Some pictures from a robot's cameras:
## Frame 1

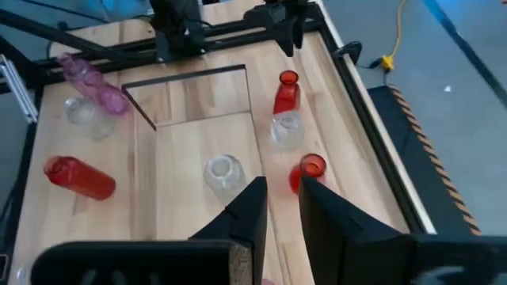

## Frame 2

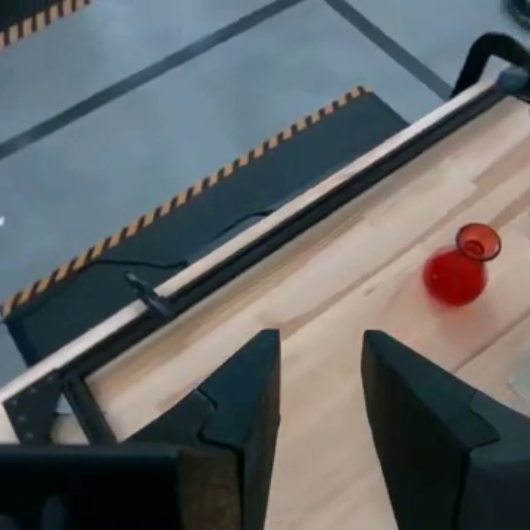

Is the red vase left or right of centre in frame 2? Right
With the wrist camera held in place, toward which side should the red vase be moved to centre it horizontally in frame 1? Right
